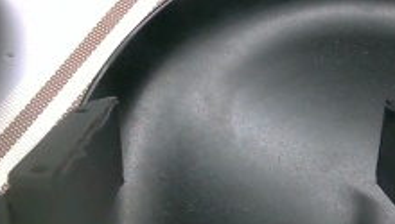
(1) depth from camera for the black plate located at (286, 45)
Answer in cm.
Solution: 16.7 cm
(2) The point at (79, 53) closer than the point at (133, 113)? Answer yes or no.
Solution: no
(3) Quick sanity check: the point at (22, 28) more than 15 cm out from the camera? Answer yes or no.
Solution: yes
(4) Need the closer of the point at (316, 4) and the point at (97, 50) to the camera.
Solution: the point at (316, 4)
